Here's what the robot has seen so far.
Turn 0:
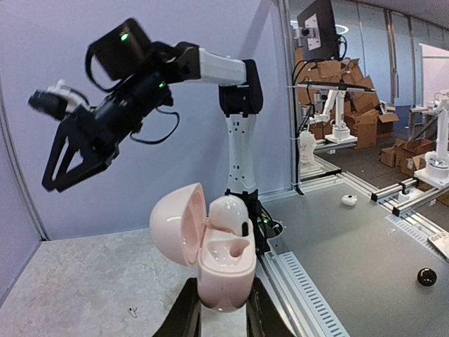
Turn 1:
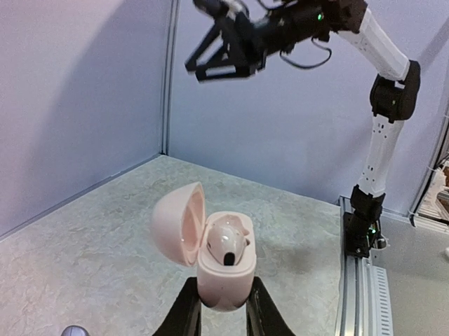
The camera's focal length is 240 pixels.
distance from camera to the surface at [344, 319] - 34 cm
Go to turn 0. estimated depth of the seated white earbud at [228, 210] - 10 cm
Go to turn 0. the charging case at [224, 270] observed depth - 7 cm
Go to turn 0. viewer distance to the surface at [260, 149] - 82 cm
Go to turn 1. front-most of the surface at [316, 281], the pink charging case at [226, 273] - The pink charging case at [226, 273]
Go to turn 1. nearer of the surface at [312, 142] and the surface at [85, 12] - The surface at [85, 12]
